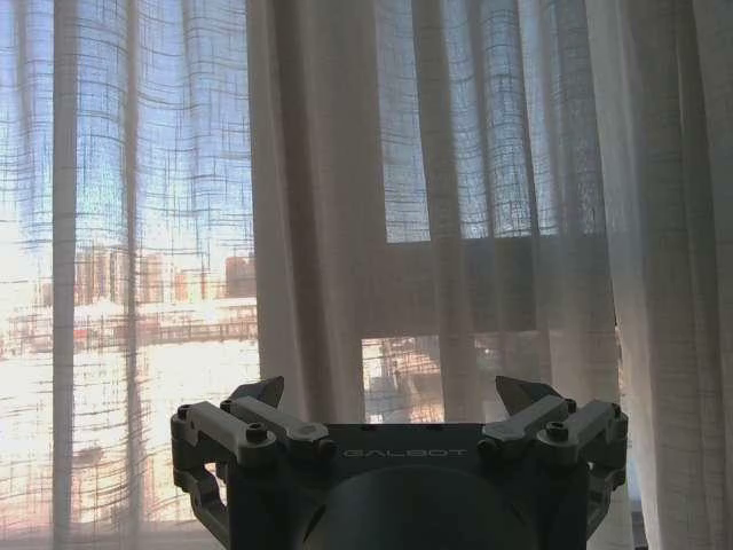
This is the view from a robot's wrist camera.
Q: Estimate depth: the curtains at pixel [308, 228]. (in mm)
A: That's 694 millimeters.
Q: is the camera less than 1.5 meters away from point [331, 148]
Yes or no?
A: Yes
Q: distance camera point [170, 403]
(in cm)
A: Close to 68.9 centimeters.
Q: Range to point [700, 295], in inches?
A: Its depth is about 24.1 inches.
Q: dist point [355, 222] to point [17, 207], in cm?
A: Roughly 56.2 centimeters.
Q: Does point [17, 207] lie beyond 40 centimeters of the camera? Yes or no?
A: Yes
